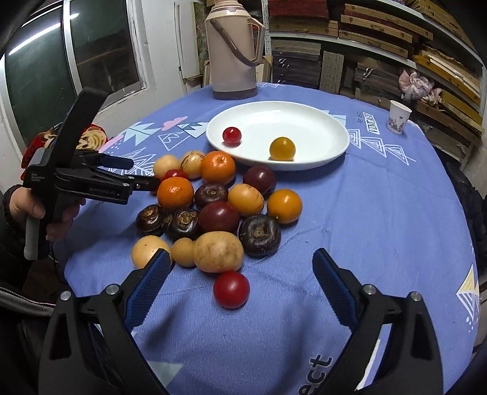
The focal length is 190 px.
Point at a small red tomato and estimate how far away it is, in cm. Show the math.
Position in the image: (232, 135)
Endpoints: (222, 137), (241, 137)
Size in the image = 241 - 222 = 19 px
True size ≈ 3.2 cm
Distance from the camera = focal length × true size / size in the image = 190 × 3.2 / 19 = 32.0 cm
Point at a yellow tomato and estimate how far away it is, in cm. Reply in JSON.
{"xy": [282, 148], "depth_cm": 24.9}
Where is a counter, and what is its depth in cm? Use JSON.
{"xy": [380, 213], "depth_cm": 19.9}
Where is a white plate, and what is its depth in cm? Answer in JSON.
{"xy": [320, 128], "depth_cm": 34.0}
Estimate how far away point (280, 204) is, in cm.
18.6
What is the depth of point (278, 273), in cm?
16.5
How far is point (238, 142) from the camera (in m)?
0.32
